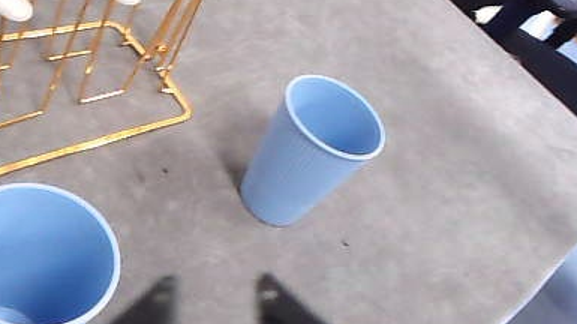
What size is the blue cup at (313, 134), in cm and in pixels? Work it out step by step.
True size ≈ 12.2 cm
Edges: (242, 194), (360, 95)
Size in pixels = √((360 − 242)² + (194 − 95)²) = 154 px
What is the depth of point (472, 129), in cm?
77.5
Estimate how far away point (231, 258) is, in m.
0.512
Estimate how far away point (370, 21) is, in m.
0.842
